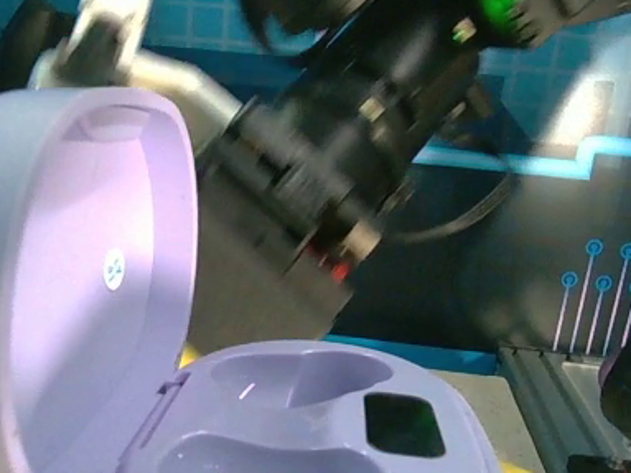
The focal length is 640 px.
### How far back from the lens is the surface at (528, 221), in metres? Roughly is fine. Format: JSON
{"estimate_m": 0.68}

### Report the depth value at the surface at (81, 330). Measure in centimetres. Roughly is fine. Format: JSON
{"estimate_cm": 8}

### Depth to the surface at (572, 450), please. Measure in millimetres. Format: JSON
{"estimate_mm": 527}

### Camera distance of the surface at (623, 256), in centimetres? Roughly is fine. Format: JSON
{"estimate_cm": 68}

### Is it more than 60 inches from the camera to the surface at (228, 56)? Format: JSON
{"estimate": false}

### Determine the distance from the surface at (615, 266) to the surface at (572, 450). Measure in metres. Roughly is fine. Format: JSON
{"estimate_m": 0.24}

